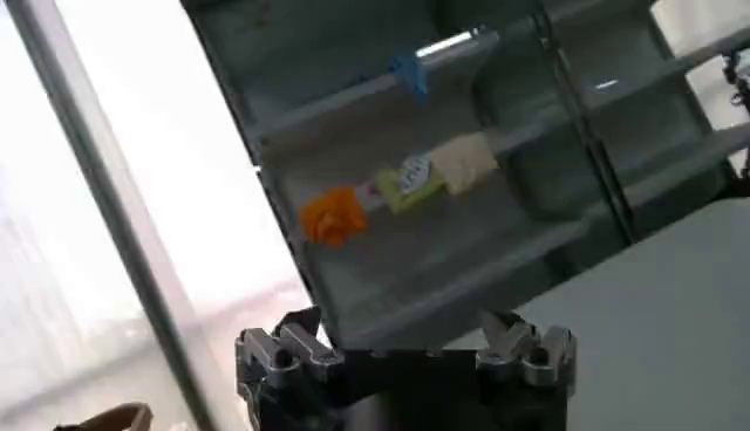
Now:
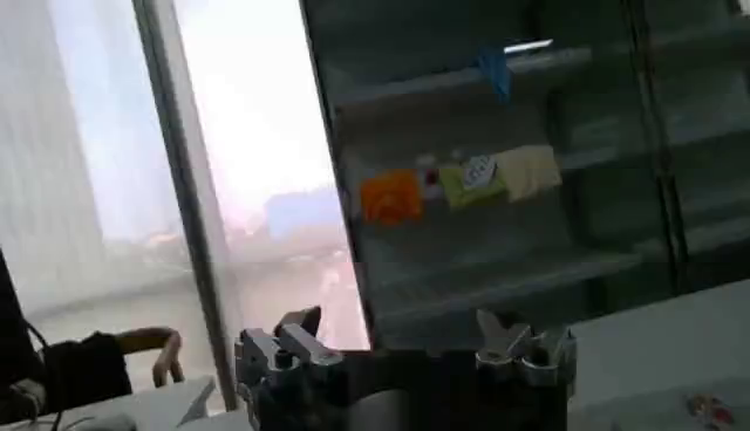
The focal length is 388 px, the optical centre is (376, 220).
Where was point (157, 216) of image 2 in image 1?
[104, 284]
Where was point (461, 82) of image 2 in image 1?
[379, 88]
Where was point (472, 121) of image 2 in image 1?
[405, 123]
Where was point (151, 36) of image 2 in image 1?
[61, 102]
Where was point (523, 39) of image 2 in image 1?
[434, 38]
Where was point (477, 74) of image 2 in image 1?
[393, 77]
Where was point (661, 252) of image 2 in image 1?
[606, 213]
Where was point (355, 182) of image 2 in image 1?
[301, 207]
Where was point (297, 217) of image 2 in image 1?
[251, 254]
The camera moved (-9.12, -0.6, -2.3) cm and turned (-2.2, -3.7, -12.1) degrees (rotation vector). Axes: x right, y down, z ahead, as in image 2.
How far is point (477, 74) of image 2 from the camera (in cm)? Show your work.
Same point in image 1: (393, 77)
Lens distortion: small
Corrected for the turn = (393, 77) rotated by (2.2, 3.7, 12.1) degrees = (450, 68)
Disparity in x = 450 − 477 = -27 px
Pixels from centre = 450 − 376 = 74 px
Depth = (focal length × move right − pixels from centre × move ahead) / disparity = (388 × (-9.12) − 74 × (-2.3)) / (-27) = (-3538.56 − (-170.2)) / (-27) = -3368.36 / (-27) = 124.8 cm
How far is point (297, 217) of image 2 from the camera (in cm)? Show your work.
Same point in image 1: (251, 254)
Lens distortion: small
Corrected for the turn = (251, 254) rotated by (2.2, 3.7, 12.1) degrees = (275, 215)
Disparity in x = 275 − 297 = -22 px
Pixels from centre = 275 − 376 = -101 px
Depth = (focal length × move right − pixels from centre × move ahead) / disparity = (388 × (-9.12) − (-101) × (-2.3)) / (-22) = (-3538.56 − 232.3) / (-22) = -3770.86 / (-22) = 171.4 cm
